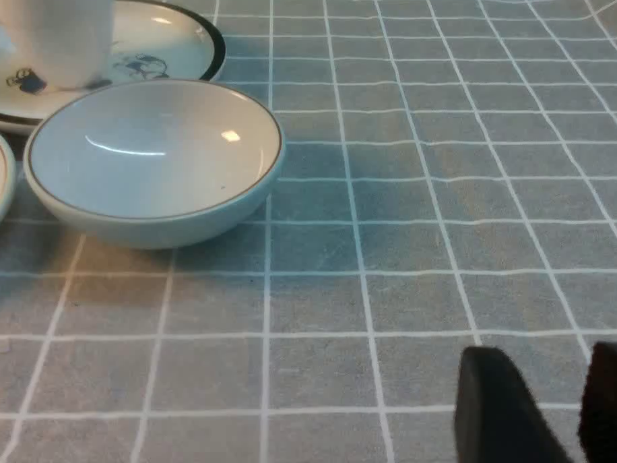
direction to move the cup to reach the plate at column 167, row 46, left or right: right
Vertical direction in the photo, the bowl at column 152, row 158 to the cup: up.
If the robot picked up the cup, it would carry it to the bowl at column 152, row 158 by moving it to the right in the frame.
For the bowl at column 152, row 158 versus the plate at column 167, row 46 in the camera frame, the vertical direction is down.
